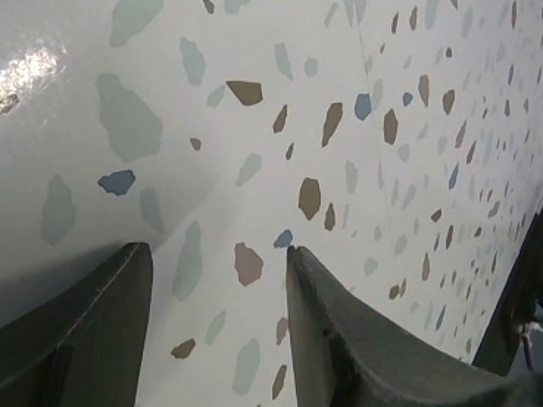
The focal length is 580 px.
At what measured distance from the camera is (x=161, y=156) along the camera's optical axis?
0.151m

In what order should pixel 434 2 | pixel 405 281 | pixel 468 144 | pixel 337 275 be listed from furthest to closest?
pixel 468 144 > pixel 405 281 > pixel 434 2 > pixel 337 275

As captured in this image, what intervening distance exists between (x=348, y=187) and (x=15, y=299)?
0.500ft

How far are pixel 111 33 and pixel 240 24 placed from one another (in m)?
0.048

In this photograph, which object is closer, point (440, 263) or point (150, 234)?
point (150, 234)

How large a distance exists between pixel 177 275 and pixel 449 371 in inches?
4.18

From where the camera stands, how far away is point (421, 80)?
11.37 inches

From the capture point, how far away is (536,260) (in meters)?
0.600

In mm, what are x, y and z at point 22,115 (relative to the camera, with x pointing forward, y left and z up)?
(115, 52, 18)

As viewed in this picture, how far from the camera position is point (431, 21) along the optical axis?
0.932 feet

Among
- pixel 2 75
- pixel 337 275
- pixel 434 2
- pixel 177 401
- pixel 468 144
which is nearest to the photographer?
pixel 2 75

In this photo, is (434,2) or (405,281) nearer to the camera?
(434,2)

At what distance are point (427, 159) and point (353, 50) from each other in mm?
114

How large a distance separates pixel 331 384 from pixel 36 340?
1.72 inches

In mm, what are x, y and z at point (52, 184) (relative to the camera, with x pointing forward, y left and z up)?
(125, 49, 4)

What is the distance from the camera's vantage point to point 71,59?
12.2cm

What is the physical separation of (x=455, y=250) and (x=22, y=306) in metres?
0.327

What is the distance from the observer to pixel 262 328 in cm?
21.3

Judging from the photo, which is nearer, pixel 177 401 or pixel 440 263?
pixel 177 401

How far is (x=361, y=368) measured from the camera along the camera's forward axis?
0.242 feet

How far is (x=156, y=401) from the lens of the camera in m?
0.172

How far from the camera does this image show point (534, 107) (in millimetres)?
522

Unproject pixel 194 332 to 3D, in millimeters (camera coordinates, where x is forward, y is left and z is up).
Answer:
(181, 24, -40)
